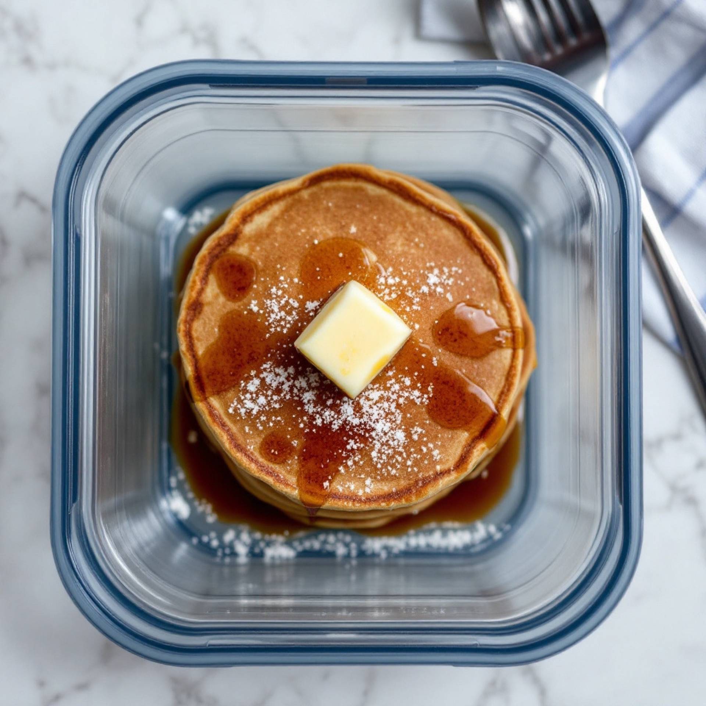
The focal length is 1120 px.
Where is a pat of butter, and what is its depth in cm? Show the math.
Location: (352, 338)
Edge pixels: (323, 372), (383, 303)
Size in the image = √((383 - 323)² + (372 - 303)²) = 91 px
True size ≈ 2.3 cm
Depth = focal length · true size / size in the image = 1120 · 2.3 / 91 = 28.3 cm
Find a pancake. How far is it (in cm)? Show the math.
Location: (403, 399)
Edge pixels: (290, 181), (412, 509)
Size in the image = √((412 - 290)² + (509 - 181)²) = 350 px
True size ≈ 9.3 cm
Depth = focal length · true size / size in the image = 1120 · 9.3 / 350 = 29.8 cm
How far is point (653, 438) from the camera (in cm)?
33.3
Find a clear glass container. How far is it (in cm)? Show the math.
Location: (135, 383)
Edge pixels: (292, 66), (402, 659)
Size in the image = √((402 - 292)² + (659 - 66)²) = 603 px
True size ≈ 16.6 cm
Depth = focal length · true size / size in the image = 1120 · 16.6 / 603 = 30.8 cm
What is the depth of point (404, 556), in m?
0.337
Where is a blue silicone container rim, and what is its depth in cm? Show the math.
Location: (317, 632)
Edge pixels: (317, 662), (355, 64)
Size in the image = √((355 - 317)² + (662 - 64)²) = 599 px
True size ≈ 15.4 cm
Depth = focal length · true size / size in the image = 1120 · 15.4 / 599 = 28.8 cm
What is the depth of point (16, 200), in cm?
33.0
